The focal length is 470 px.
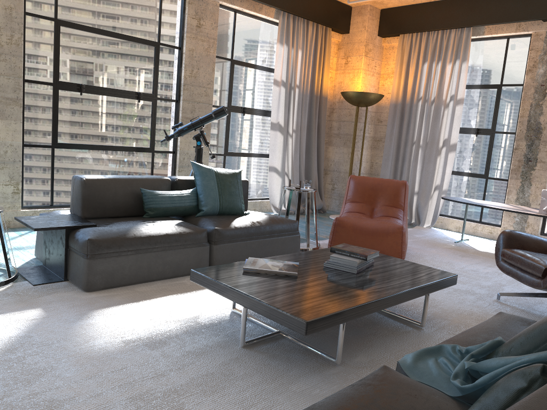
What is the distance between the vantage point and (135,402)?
6.23 feet

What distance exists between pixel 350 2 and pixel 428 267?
4426 millimetres

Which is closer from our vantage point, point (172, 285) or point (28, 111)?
point (172, 285)

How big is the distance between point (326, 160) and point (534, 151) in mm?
3036

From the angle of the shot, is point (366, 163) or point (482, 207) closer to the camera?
point (482, 207)

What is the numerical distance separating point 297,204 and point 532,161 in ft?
10.6

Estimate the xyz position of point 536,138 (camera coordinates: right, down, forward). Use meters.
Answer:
(3.32, -0.84, 5.99)

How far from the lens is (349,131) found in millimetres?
7459

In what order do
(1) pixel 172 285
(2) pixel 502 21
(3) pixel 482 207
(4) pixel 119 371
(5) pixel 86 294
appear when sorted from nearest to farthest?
1. (4) pixel 119 371
2. (5) pixel 86 294
3. (1) pixel 172 285
4. (2) pixel 502 21
5. (3) pixel 482 207

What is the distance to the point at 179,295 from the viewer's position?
10.4ft

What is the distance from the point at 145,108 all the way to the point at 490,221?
4.78m

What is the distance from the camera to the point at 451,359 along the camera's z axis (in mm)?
1679

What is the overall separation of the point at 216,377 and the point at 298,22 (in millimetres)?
5694

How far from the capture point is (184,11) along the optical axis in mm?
5624

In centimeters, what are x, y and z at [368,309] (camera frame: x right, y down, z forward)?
(48, 53, 242)

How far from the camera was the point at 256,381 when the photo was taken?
2.14 metres

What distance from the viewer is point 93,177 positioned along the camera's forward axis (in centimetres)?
362

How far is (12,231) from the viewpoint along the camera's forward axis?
14.8 ft

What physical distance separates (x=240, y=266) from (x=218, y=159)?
3.69 metres

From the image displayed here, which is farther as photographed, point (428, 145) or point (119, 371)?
point (428, 145)

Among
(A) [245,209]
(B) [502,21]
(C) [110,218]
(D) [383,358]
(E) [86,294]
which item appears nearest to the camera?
(D) [383,358]

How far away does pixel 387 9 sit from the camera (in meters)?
7.24

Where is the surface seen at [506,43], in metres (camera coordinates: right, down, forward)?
(3.09, -2.14, 6.28)
